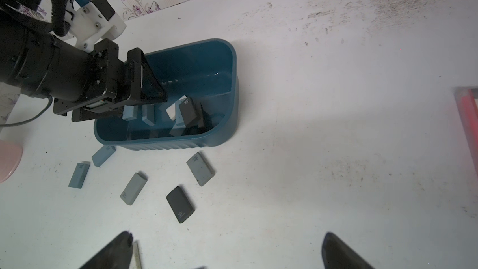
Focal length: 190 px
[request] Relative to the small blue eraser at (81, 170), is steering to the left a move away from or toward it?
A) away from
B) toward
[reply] B) toward
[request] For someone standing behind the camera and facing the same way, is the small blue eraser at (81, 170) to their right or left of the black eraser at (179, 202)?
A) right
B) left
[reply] B) left
